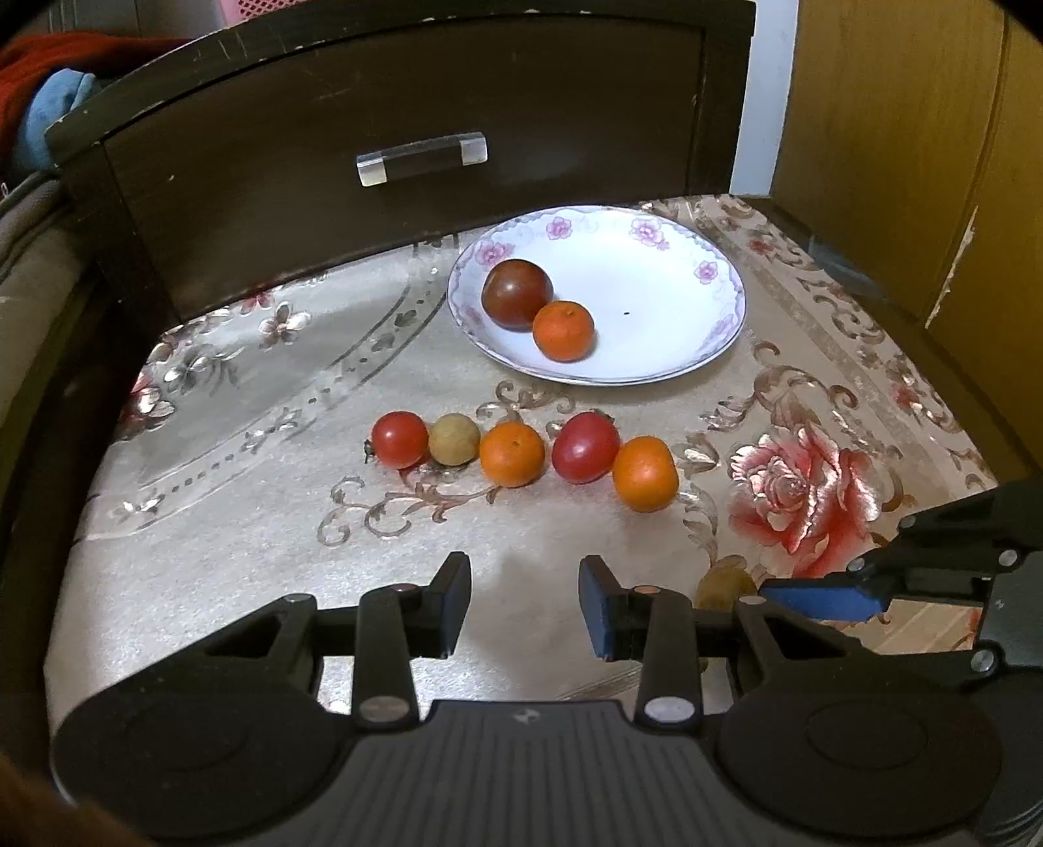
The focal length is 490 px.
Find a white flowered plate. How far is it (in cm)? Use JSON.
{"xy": [664, 298], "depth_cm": 29.6}
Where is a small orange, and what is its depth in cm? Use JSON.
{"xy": [512, 451], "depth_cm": 21.9}
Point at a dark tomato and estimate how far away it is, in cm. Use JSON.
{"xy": [585, 448], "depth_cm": 21.7}
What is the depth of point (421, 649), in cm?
9.9
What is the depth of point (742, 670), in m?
0.074
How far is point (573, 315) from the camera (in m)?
0.251
